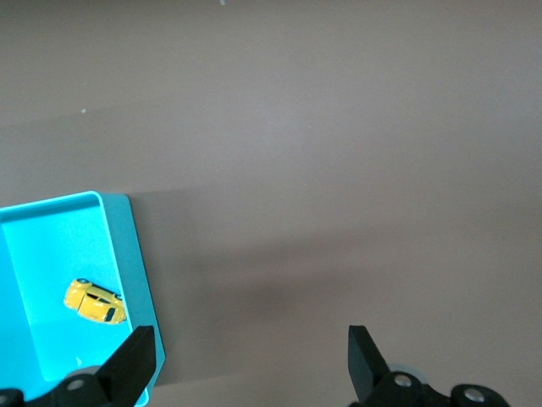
is the gripper right of the teal tray seen at 135,280
a) No
b) Yes
Answer: b)
For this image, determine the depth of the teal tray seen at 135,280.
a) 25cm
b) 12cm
c) 51cm
Answer: c)
